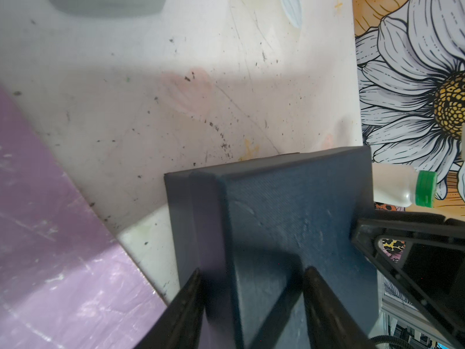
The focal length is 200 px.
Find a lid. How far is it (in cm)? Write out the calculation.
Pixel: (425, 193)
Opposite edges: (423, 206), (428, 171)
Size in pixels = √((428 - 423)² + (206 - 171)²) = 35 px
Physical size ≈ 3.9 cm
Distance from the camera = focal length × physical size / size in pixels = 200 × 3.9 / 35 = 22.3 cm
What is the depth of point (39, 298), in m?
0.092
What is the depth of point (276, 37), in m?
0.183
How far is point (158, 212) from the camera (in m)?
0.124
